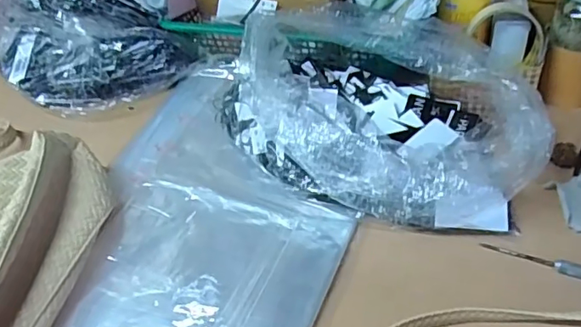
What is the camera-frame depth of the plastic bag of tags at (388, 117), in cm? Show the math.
Opposite edges: (235, 70), (548, 159)
Physical span across the line of sight ≈ 32.6 cm
Span in pixels = √((548 − 235)² + (159 − 70)²) = 325 px
Focal length ≈ 530 px
Depth = focal length × physical span ÷ span in pixels = 530 × 32.6 ÷ 325 = 53.2 cm
